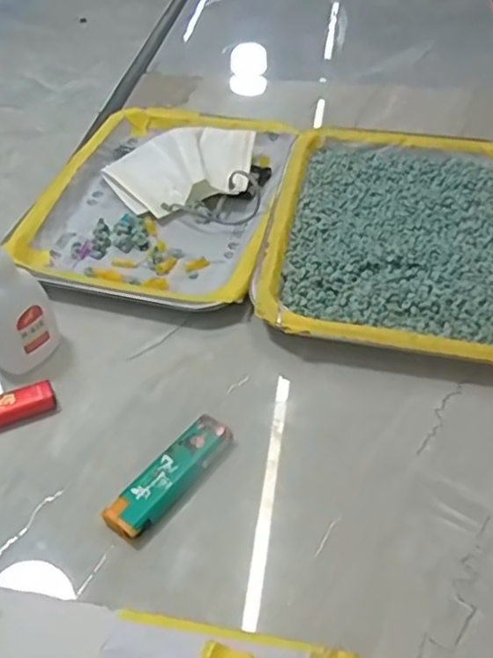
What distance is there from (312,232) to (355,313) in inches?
3.27

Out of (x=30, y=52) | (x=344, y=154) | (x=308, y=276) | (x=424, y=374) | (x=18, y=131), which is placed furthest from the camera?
(x=30, y=52)

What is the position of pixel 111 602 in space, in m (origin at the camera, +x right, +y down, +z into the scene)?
(-0.062, 0.124, 0.310)

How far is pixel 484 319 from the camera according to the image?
16.96 inches

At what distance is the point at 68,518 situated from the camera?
1.120 ft

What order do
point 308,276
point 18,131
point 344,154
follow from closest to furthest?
point 308,276
point 344,154
point 18,131

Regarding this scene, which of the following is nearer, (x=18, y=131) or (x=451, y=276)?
(x=451, y=276)

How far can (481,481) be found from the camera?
1.185 feet

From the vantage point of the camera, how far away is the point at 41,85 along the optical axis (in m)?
0.711

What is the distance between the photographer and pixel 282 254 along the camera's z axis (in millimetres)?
470

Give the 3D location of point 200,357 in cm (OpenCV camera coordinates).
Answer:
(-2.9, 1.8, 42.3)

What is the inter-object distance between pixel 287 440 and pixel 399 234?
0.200m

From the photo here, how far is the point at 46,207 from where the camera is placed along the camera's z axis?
0.518m

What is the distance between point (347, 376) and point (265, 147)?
272 millimetres

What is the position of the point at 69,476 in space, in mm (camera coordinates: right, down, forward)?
(-95, 79, 360)

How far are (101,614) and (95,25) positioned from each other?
761 mm

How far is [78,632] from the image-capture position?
0.299m

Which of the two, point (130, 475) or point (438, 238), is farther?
point (438, 238)

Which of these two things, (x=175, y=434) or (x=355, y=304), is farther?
(x=355, y=304)

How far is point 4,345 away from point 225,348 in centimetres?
13.5

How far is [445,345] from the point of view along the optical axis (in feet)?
1.326

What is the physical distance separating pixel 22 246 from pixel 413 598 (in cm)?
34.5

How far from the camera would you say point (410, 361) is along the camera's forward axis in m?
0.418
